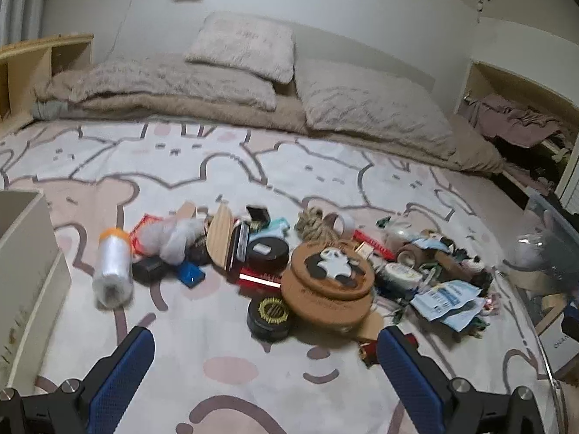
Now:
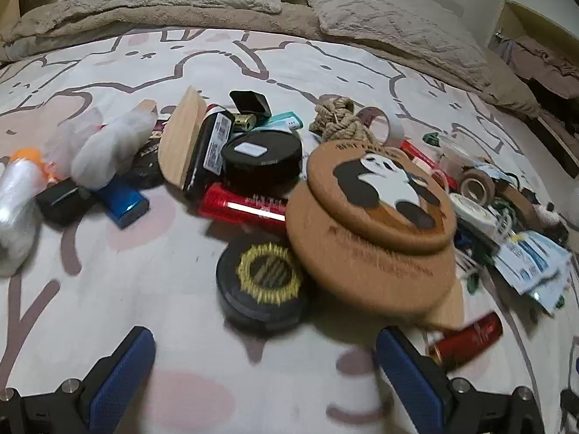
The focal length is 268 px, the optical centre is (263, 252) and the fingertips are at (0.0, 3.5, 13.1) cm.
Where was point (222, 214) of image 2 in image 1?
[247, 283]
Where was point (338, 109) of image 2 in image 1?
[312, 216]
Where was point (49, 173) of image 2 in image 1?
[135, 249]
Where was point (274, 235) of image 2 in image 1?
[275, 293]
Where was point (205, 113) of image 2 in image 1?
[233, 224]
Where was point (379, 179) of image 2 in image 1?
[329, 263]
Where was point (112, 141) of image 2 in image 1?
[184, 239]
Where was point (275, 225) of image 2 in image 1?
[275, 288]
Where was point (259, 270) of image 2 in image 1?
[269, 309]
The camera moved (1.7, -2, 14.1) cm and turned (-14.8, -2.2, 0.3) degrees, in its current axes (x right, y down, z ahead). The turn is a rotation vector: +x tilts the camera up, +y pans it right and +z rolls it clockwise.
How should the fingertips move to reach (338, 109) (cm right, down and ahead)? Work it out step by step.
In image 1: (312, 216)
Lens distortion: too large to triangulate
Estimated depth ≈ 19.9 cm
Right of the camera ≈ 6.5 cm
Down from the camera ≈ -12.3 cm
From the fingertips = (right, down, depth) − fingertips = (6.5, -12.3, 19.9) − (0.0, 3.5, 13.1) = (6.5, -15.8, 6.8) cm
Between the fingers? no
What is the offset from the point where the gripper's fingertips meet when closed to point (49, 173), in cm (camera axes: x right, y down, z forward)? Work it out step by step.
In image 1: (135, 249)
Lens distortion: too large to triangulate
Estimated depth ≈ 13.7 cm
Right of the camera ≈ -15.0 cm
Down from the camera ≈ -5.6 cm
From the fingertips = (right, down, depth) − fingertips = (-15.0, -5.6, 13.7) − (0.0, 3.5, 13.1) = (-15.0, -9.1, 0.6) cm
Between the fingers? no
